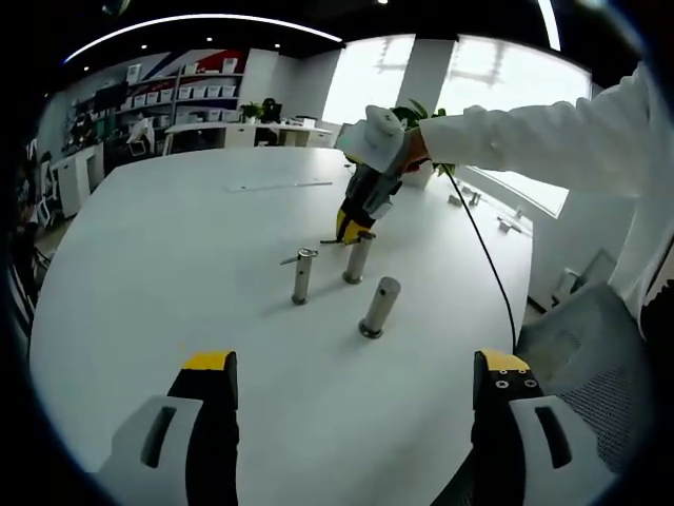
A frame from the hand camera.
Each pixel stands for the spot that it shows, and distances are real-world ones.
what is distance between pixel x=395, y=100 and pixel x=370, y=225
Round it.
3.18 m
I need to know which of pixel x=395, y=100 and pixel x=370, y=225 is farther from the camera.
Pixel x=395, y=100 is more distant.
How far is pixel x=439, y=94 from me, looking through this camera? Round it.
That's 2.00 m.
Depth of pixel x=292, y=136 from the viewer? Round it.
Approximately 3.08 m.
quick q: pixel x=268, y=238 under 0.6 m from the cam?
yep
